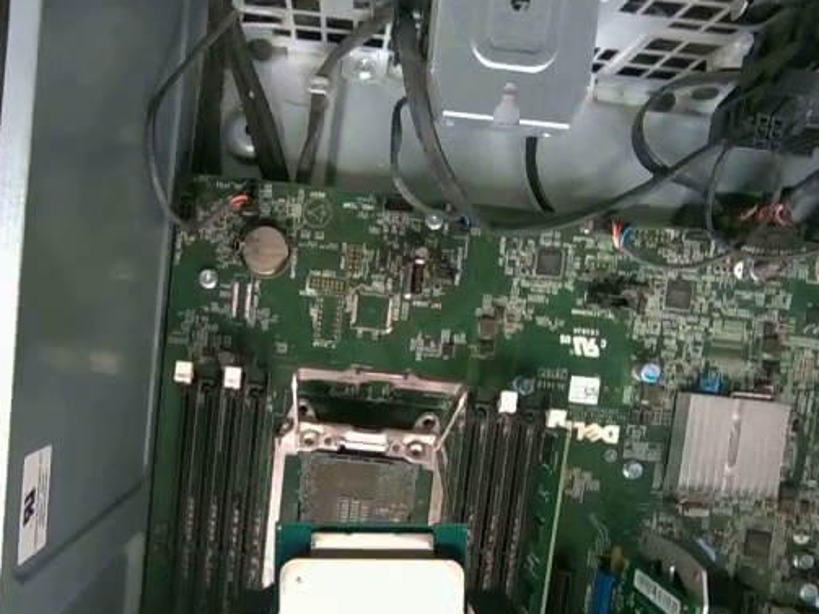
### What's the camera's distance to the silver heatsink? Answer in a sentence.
In camera coordinates, the silver heatsink has a depth of 27.9 centimeters.

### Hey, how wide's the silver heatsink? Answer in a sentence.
The span of the silver heatsink from edge to edge is 4.8 centimeters.

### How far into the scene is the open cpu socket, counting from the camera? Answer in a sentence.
The open cpu socket has a depth from the camera of 28.6 centimeters.

